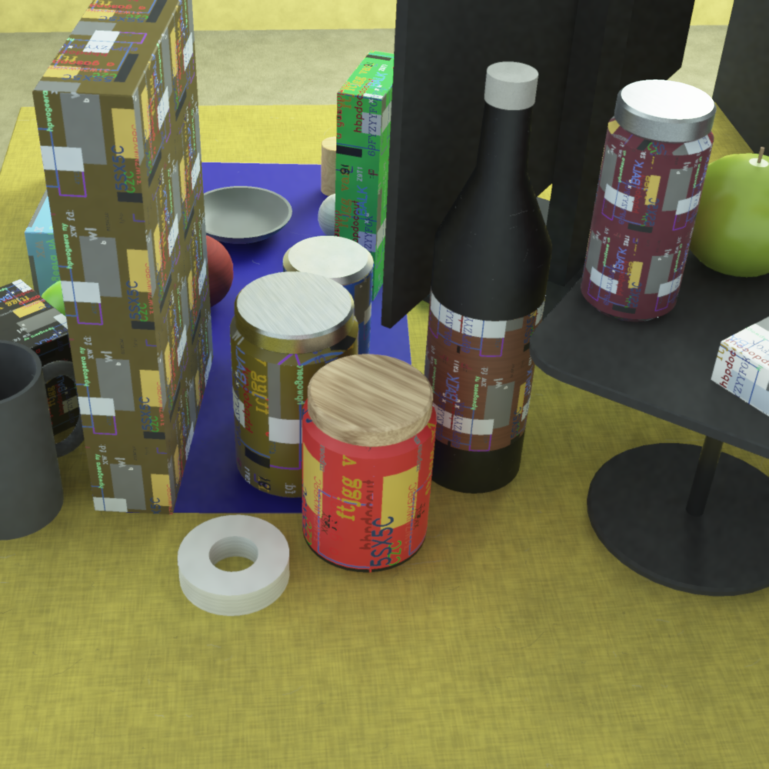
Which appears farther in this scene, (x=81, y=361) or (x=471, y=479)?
(x=471, y=479)

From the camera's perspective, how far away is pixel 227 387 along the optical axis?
930 millimetres

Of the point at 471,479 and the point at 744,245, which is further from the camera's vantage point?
the point at 471,479

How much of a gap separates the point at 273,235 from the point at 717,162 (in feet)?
1.57

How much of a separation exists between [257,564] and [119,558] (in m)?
0.10

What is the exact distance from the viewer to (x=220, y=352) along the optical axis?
0.97 m

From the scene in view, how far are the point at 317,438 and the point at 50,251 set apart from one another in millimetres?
372

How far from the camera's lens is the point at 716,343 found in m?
0.72

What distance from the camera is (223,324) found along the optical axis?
997 millimetres

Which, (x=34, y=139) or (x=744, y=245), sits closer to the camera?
(x=744, y=245)

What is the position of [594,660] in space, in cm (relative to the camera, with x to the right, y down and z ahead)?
(13.0, 17.1, 73.1)

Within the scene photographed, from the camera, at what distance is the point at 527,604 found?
765 mm

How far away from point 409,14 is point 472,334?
20.1 centimetres

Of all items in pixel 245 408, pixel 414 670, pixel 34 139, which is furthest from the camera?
pixel 34 139

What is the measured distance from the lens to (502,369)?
779mm

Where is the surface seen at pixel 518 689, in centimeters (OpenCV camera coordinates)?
(8.1, 18.4, 71.1)

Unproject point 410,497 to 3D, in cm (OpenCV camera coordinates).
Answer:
(1.6, 7.2, 74.5)

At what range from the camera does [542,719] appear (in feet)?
2.28

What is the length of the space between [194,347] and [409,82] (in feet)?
0.86

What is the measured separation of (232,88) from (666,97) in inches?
112.95

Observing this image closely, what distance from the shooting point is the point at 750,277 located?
2.559 feet

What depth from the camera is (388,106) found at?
0.94 m

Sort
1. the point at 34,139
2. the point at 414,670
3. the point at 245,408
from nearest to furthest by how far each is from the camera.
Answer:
the point at 414,670 → the point at 245,408 → the point at 34,139
